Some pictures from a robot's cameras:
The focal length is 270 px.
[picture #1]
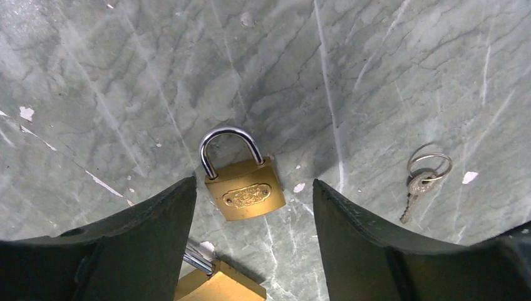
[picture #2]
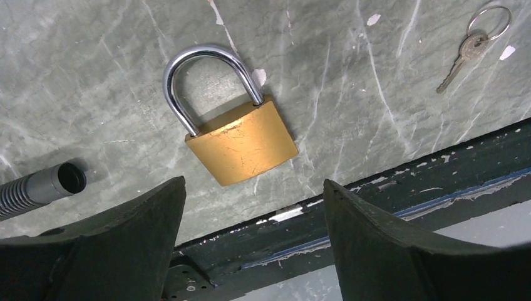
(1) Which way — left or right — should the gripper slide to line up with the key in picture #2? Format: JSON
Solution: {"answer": "right"}
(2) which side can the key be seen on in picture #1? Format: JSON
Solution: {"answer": "right"}
